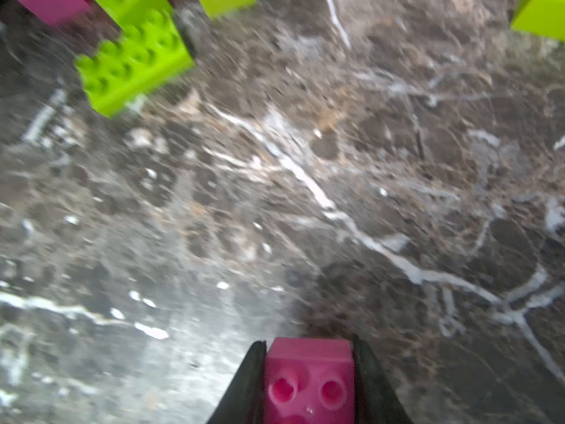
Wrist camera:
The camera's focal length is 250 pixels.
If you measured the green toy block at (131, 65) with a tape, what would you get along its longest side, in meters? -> 0.062
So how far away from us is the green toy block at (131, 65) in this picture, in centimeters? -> 14.4
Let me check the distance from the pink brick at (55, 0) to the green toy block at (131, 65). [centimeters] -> 7.5
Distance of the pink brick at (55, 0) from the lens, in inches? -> 6.2
